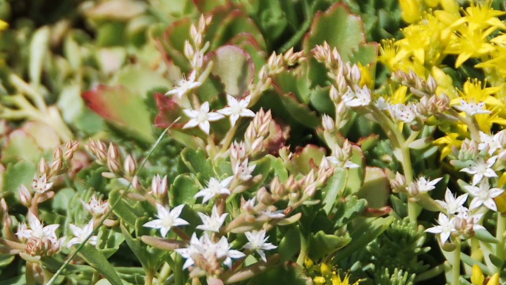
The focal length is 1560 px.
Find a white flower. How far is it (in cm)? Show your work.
Position in the image: (207, 252)
Edge pixels: (176, 252), (244, 254)
Size in pixels = √((244 - 176)² + (254 - 252)²) = 68 px
True size ≈ 1.6 cm
Depth = focal length · true size / size in pixels = 1560 · 1.6 / 68 = 36.7 cm
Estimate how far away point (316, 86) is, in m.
0.43
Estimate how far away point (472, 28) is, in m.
0.40
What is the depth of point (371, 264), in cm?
40.9
